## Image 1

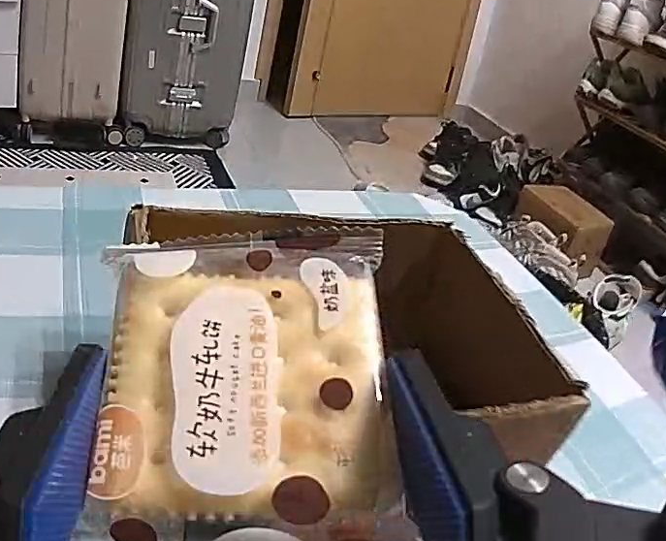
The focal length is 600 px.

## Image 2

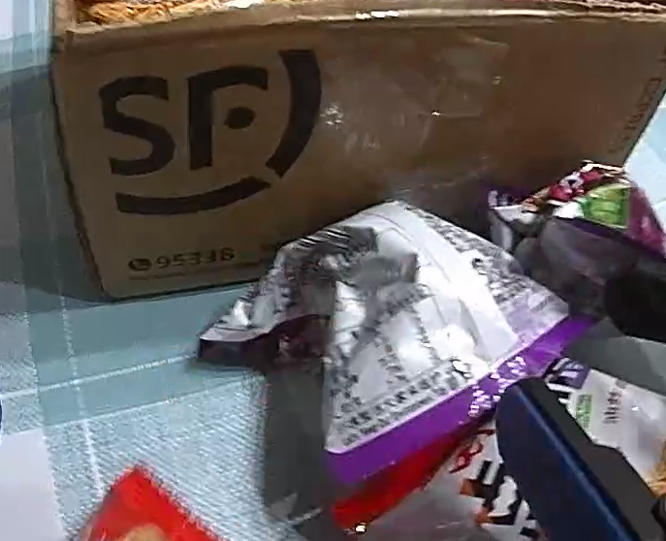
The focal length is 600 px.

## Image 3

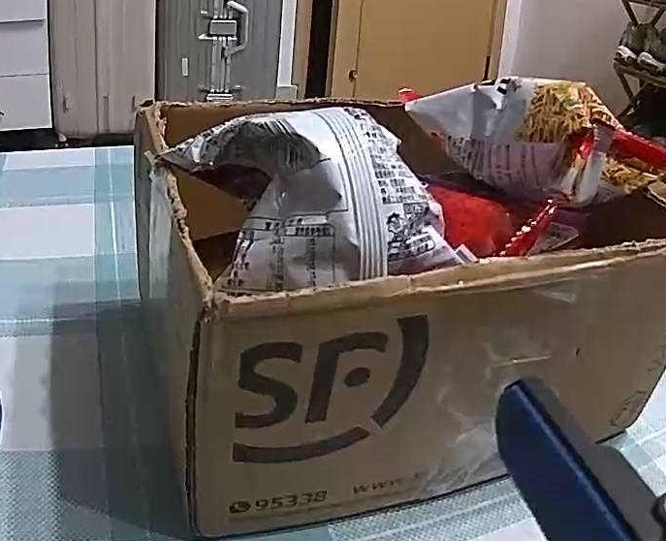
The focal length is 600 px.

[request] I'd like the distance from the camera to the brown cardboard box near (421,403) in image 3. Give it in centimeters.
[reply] Maybe 18 centimetres.
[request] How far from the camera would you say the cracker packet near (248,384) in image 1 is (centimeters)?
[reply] Maybe 11 centimetres.
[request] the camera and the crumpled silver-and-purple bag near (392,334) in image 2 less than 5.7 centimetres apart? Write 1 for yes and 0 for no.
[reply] 0
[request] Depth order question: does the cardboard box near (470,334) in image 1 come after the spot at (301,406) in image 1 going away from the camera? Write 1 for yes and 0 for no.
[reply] 1
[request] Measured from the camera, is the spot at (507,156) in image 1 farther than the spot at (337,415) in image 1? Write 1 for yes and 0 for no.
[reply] 1
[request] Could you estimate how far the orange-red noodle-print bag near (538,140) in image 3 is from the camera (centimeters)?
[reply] Roughly 22 centimetres.
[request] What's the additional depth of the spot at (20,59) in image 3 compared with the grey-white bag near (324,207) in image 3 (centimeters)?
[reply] Close to 123 centimetres.
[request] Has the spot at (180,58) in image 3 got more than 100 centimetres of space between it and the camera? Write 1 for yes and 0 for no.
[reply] 1
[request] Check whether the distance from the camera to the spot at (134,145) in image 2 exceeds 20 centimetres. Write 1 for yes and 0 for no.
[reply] 0
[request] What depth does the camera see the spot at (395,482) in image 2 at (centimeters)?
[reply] Somewhere near 14 centimetres.
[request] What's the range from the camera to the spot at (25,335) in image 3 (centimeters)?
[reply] The depth is 26 centimetres.
